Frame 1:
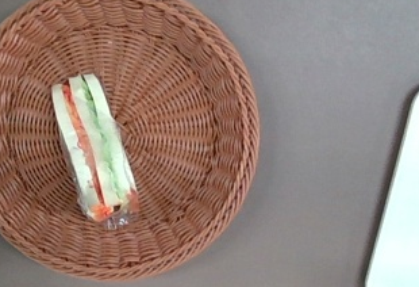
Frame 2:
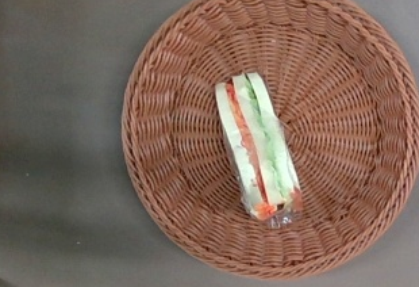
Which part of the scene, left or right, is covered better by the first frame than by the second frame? Right.
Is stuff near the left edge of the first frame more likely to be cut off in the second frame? No.
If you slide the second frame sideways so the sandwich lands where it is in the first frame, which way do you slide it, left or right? Left.
